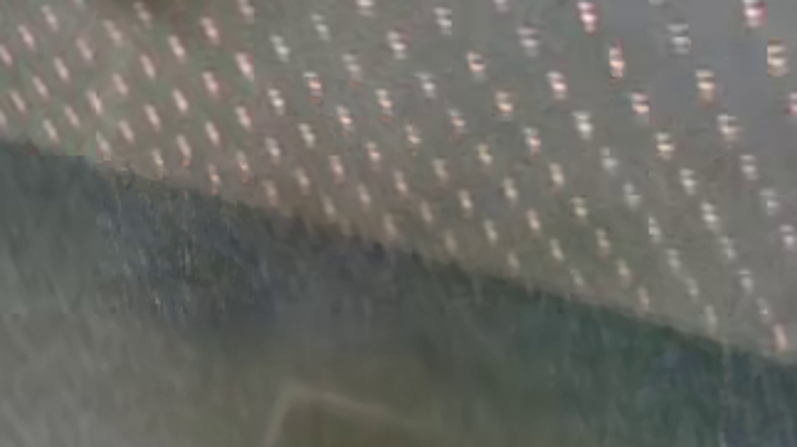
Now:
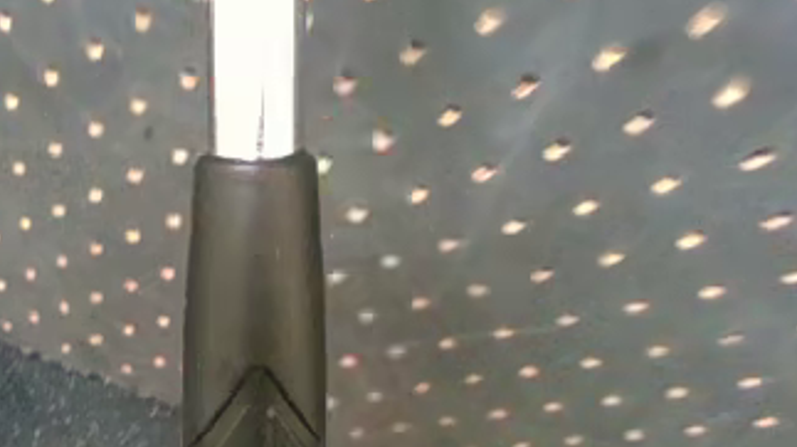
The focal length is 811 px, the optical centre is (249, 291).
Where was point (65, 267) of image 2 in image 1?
[416, 143]
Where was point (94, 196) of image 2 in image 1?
[475, 66]
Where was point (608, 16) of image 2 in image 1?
out of view
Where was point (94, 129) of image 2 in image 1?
out of view
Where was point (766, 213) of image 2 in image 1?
out of view
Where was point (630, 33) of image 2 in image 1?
out of view
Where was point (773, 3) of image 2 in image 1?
out of view
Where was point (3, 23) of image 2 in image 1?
out of view
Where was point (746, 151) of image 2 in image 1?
out of view
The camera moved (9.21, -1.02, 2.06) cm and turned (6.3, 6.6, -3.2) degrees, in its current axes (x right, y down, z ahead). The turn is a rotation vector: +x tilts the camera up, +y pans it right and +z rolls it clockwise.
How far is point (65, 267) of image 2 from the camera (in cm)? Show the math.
Match in image 1: (416, 143)
Lens distortion: small
Corrected for the turn = (416, 143) rotated by (-6.3, -6.6, 3.2) degrees = (324, 242)
Shift in x = 324 - 65 = 259 px
Pixels from centre = 324 - 249 = 75 px
Depth = (focal length × move right - pixels from centre × move ahead) / shift = (811 × 9.21 - 75 × 2.06) / 259 = (7469.31 - 154.5) / 259 = 7314.81 / 259 = 28.2 cm
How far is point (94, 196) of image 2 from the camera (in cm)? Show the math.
Match in image 1: (475, 66)
Lens distortion: small
Corrected for the turn = (475, 66) rotated by (-6.3, -6.6, 3.2) degrees = (382, 174)
Shift in x = 382 - 94 = 288 px
Pixels from centre = 382 - 249 = 133 px
Depth = (focal length × move right - pixels from centre × move ahead) / shift = (811 × 9.21 - 133 × 2.06) / 288 = (7469.31 - 273.98) / 288 = 7195.33 / 288 = 25.0 cm
